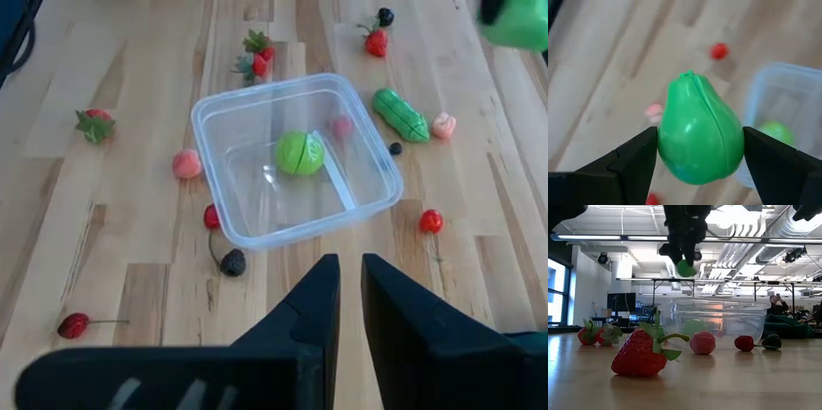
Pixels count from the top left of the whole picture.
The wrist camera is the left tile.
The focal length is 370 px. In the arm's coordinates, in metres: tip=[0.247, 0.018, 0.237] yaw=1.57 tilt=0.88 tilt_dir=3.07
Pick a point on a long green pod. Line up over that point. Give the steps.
Long green pod: pixel (403, 114)
Spot straight below the gripper: (304, 367)
Gap right in the image ≈ 0.114 m
Gap up in the image ≈ 0.281 m
Image right, in the arm's axes = (cos(yaw), sin(yaw)) = (cos(1.57), sin(1.57)) = (0.001, 1.000)
Image up, in the arm's axes = (-sin(yaw), cos(yaw)) = (-1.000, 0.001)
Move = gap right * image right + gap up * image up = 0.114 * (0.001, 1.000) + 0.281 * (-1.000, 0.001) = (-0.281, 0.114) m
Goal = tip + move = (0.247, 0.018) + (-0.281, 0.114) = (-0.034, 0.132) m
Distance to move = sqrt((-0.281)^2 + 0.114^2) = 0.303 m
Lined up before the move (within 0.02 m)? 0.303 >= 0.02, so no
